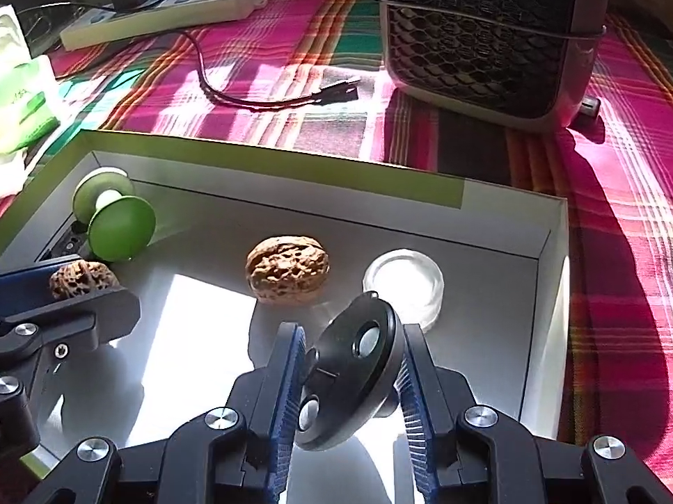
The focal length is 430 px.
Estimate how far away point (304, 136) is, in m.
0.229
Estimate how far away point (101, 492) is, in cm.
5.4
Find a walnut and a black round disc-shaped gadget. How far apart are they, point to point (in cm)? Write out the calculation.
Walnut: pixel (287, 268), depth ≈ 14.4 cm
Black round disc-shaped gadget: pixel (353, 363), depth ≈ 10.1 cm
Gap across the image ≈ 2.9 cm
Depth gap = 14.4 - 10.1 = 4.3 cm
Total distance = sqrt(gap across the image^2 + depth gap^2) = sqrt(2.9^2 + 4.3^2) = 5.2 cm
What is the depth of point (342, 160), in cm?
16.0
